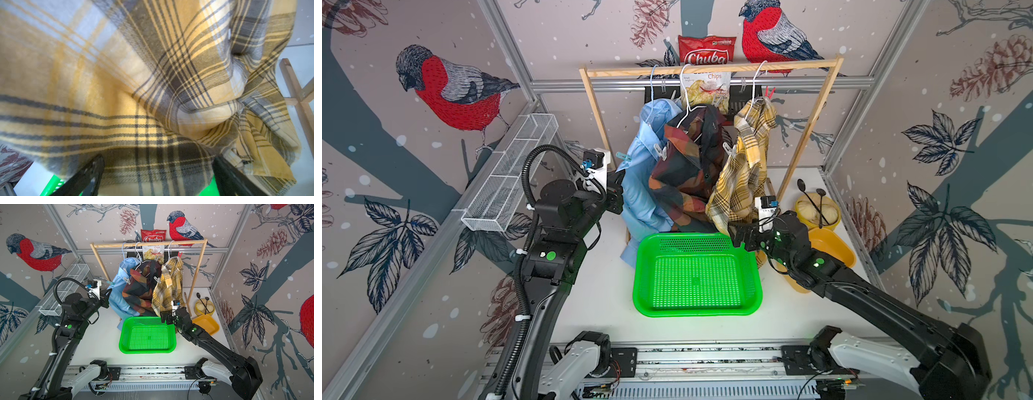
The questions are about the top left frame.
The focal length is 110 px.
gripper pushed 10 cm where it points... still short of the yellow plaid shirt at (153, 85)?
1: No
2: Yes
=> 1: No
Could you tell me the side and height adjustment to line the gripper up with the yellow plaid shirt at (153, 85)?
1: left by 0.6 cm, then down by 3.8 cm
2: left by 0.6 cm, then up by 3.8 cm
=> 2: left by 0.6 cm, then up by 3.8 cm
